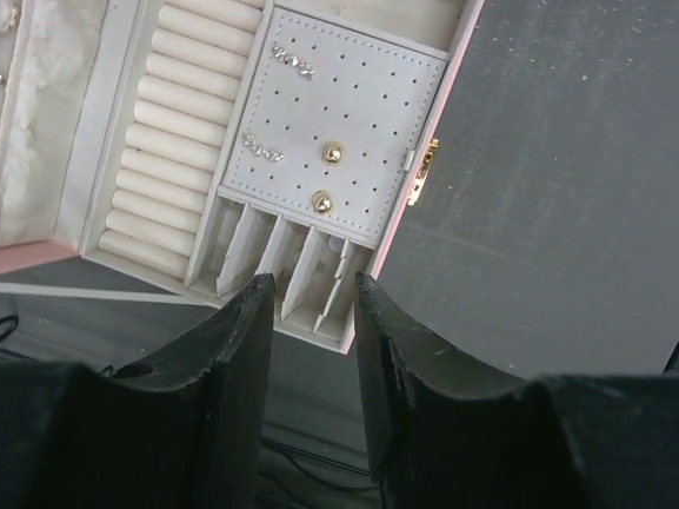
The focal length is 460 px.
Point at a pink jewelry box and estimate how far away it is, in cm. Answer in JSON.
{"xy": [222, 131], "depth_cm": 26.6}
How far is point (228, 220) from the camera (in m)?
0.277
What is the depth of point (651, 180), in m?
0.311
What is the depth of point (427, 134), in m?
0.239
